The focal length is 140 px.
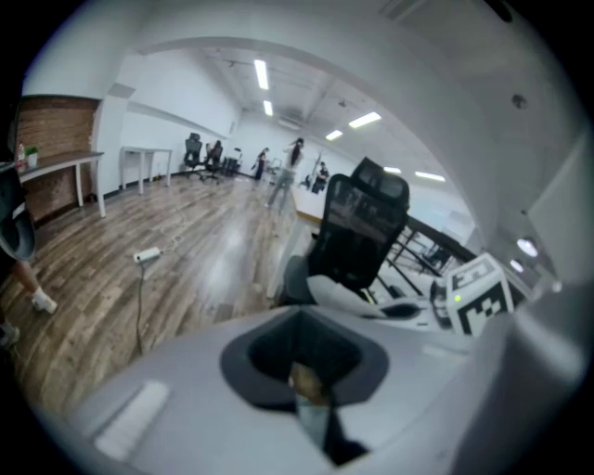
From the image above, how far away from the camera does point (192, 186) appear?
2625 mm

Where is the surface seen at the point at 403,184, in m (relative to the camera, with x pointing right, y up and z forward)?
(0.583, 0.298, 0.632)

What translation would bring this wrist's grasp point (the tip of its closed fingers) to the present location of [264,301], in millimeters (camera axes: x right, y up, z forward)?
(-263, -440, 899)

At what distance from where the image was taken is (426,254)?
3.112 m

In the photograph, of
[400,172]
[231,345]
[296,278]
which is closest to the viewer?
[231,345]

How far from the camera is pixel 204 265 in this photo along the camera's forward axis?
1.069 meters

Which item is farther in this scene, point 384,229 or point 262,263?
point 262,263

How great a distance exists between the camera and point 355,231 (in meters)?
0.702

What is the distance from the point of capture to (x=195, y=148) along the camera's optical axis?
2732 mm

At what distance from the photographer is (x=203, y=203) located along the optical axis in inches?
81.74

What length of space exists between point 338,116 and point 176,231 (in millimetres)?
5462

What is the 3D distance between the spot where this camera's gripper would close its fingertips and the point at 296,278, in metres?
0.331

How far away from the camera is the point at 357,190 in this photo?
663 millimetres

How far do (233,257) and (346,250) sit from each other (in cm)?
107.4

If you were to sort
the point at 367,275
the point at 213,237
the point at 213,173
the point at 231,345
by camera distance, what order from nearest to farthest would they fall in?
the point at 231,345 < the point at 367,275 < the point at 213,237 < the point at 213,173

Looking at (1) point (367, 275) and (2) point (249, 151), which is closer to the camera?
(1) point (367, 275)

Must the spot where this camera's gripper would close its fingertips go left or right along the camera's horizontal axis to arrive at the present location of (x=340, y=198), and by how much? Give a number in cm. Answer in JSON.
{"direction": "right", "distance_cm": 20.7}

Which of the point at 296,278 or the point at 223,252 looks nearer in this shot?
the point at 296,278

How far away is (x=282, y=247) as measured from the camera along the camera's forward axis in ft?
5.920

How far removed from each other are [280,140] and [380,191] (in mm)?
5866

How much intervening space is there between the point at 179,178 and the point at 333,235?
4043 millimetres

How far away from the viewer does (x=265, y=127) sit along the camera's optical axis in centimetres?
482.2

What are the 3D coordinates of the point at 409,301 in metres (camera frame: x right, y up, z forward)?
(0.167, -0.094, 0.163)

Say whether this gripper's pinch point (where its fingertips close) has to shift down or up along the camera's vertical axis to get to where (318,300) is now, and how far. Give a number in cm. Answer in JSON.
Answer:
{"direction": "down", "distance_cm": 4.7}

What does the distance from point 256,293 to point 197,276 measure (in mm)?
496

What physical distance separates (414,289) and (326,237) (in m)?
0.779

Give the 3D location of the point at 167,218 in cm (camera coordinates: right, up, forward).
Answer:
(-160.8, 24.7, 136.1)
